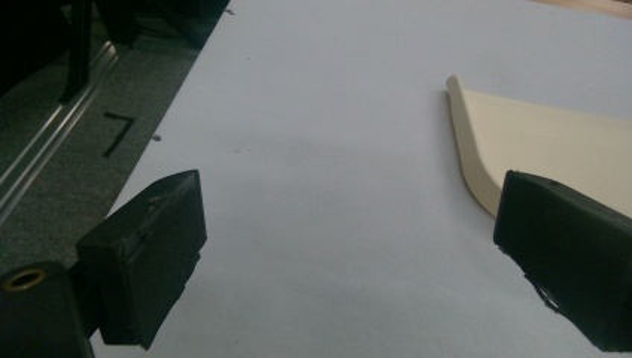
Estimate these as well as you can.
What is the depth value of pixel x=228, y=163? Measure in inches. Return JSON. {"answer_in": 6.1}
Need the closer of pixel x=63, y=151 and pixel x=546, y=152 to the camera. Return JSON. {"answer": "pixel x=546, y=152"}
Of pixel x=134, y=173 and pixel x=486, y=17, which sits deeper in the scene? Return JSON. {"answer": "pixel x=486, y=17"}
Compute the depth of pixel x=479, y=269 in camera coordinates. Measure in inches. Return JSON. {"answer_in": 5.5}
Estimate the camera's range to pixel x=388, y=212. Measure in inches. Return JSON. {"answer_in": 5.9}
